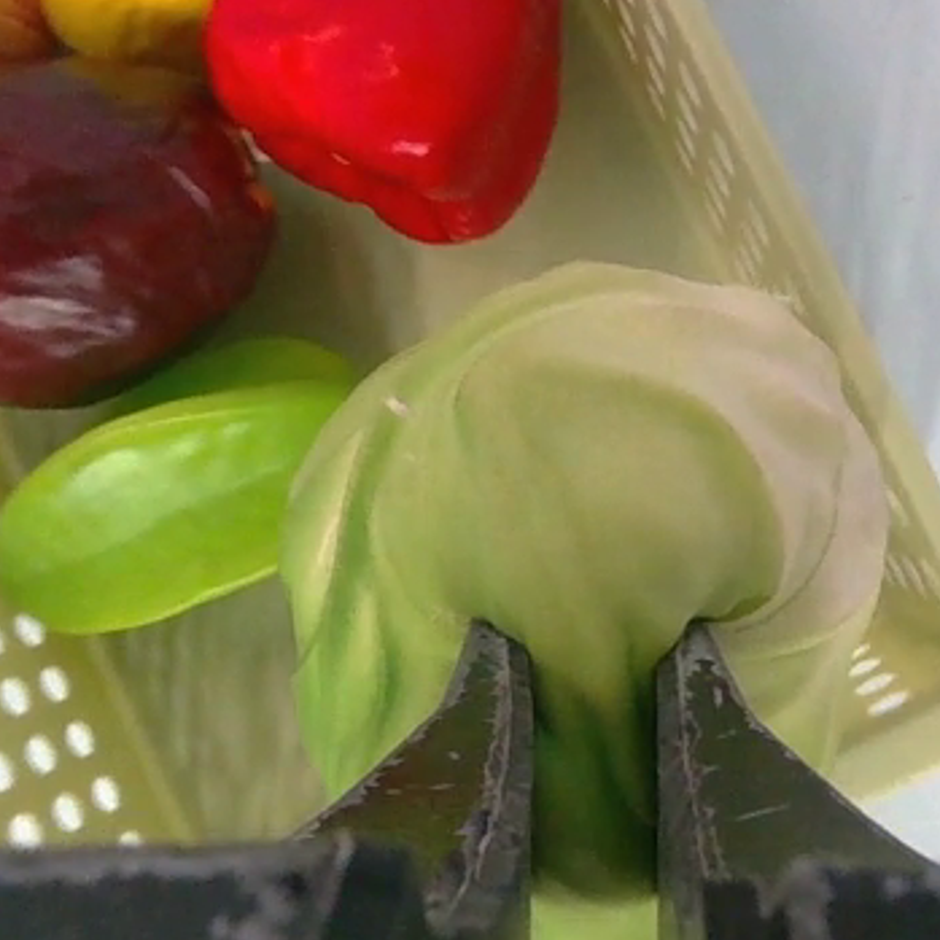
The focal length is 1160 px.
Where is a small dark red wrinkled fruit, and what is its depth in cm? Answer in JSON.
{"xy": [65, 197], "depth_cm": 23.5}
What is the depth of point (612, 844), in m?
0.131
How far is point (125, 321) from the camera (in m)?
0.247
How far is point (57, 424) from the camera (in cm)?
30.3
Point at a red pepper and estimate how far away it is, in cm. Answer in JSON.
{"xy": [383, 30], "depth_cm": 22.8}
